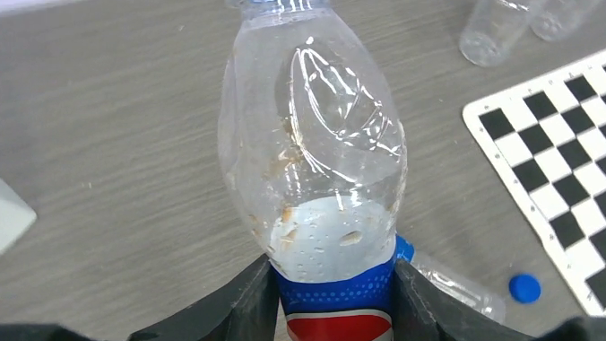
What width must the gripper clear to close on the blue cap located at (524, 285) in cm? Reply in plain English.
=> The width of the blue cap located at (524, 285) is 3.3 cm.
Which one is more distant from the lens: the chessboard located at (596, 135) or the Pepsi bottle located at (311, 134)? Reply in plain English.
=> Of the chessboard located at (596, 135) and the Pepsi bottle located at (311, 134), the more distant from the viewpoint is the chessboard.
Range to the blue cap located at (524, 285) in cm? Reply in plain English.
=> In camera coordinates, the blue cap located at (524, 285) has a depth of 40.4 cm.
